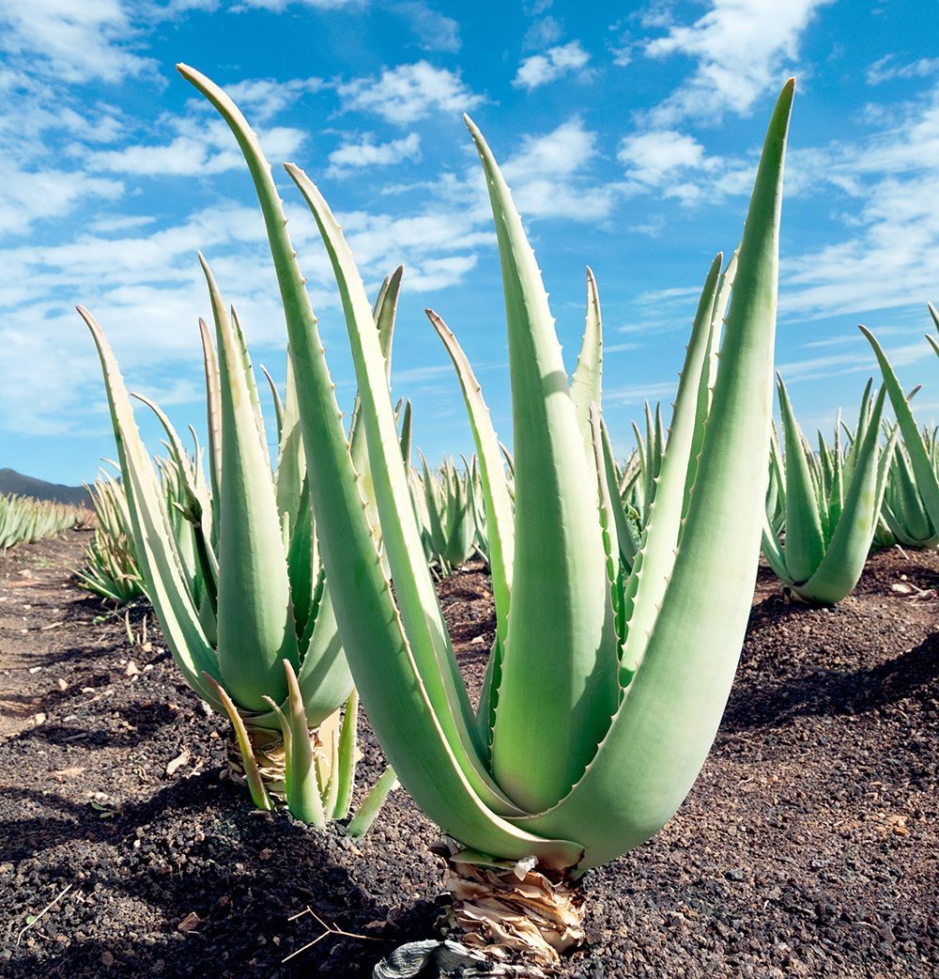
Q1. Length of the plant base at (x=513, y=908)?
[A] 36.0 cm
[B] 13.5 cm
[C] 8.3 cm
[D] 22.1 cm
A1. B

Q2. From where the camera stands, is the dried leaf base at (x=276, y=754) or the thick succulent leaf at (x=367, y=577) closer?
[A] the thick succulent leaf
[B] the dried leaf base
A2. A

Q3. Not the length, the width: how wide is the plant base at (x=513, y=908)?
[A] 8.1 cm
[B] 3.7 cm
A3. A

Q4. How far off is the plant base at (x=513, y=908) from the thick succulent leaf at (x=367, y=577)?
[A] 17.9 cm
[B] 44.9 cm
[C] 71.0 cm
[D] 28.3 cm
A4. D

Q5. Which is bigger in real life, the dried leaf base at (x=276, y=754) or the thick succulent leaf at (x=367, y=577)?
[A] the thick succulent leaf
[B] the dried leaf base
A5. A

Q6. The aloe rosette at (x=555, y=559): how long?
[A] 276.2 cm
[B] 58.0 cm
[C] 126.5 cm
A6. B

